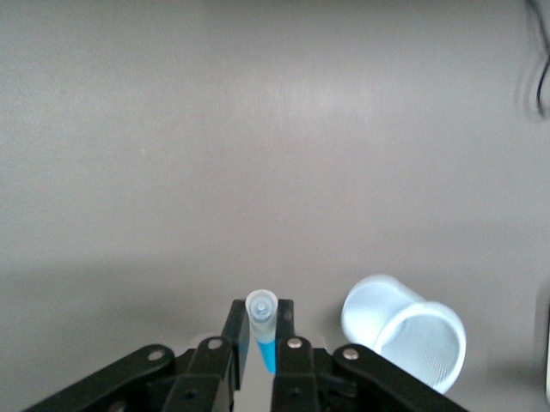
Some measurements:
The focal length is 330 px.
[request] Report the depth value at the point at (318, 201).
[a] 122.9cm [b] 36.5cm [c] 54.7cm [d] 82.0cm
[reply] [b]
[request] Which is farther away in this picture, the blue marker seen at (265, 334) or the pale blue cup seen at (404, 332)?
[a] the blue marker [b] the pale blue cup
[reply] [b]
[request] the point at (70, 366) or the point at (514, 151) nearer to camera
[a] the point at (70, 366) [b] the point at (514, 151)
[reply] [a]
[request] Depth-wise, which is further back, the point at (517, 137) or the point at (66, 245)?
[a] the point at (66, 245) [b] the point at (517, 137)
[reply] [b]
